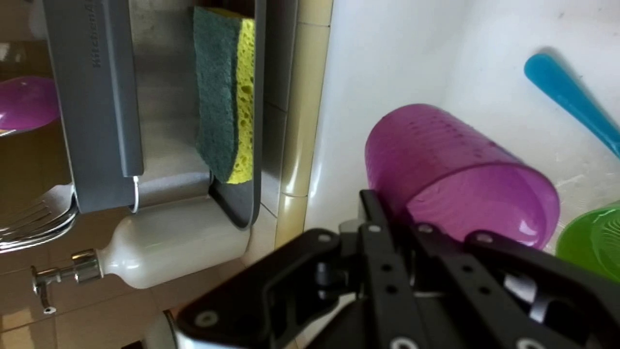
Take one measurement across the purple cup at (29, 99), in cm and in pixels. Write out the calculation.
True span ≈ 3.6 cm
Endpoints: (29, 76), (29, 129)
Span in pixels = 129 − 76 = 53 px
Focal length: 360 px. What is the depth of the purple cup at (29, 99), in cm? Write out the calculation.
Depth = focal length × true span / span in pixels = 360 × 3.6 / 53 = 24.5 cm
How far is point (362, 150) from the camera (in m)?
0.35
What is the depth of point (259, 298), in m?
0.09
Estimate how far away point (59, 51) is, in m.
0.23
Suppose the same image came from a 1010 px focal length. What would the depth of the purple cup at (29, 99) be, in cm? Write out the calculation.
Depth = focal length × true span / span in pixels = 1010 × 3.6 / 53 = 68.6 cm
